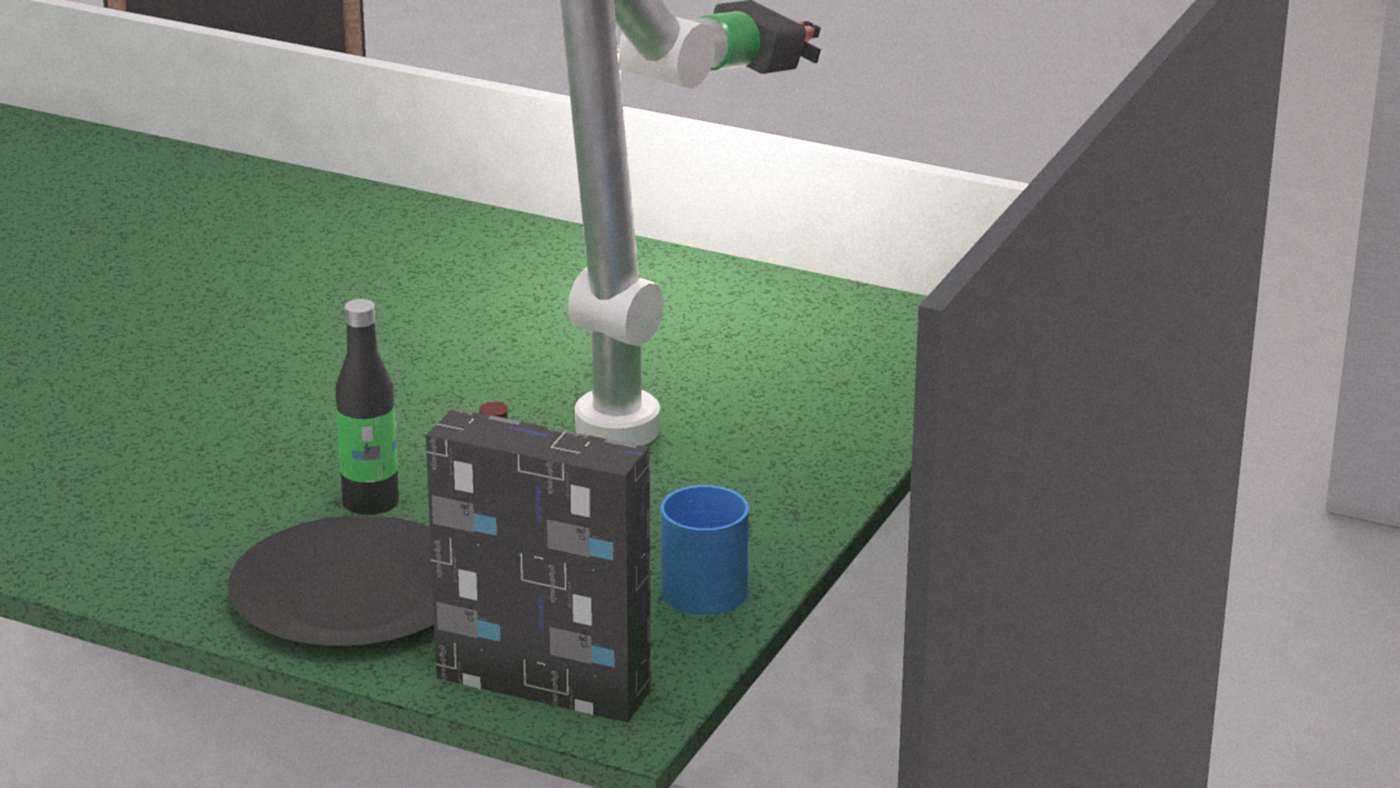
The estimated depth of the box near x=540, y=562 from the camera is 2.7m.
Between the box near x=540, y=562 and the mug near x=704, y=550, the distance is 0.2m.
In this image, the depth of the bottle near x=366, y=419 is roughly 3.1m.
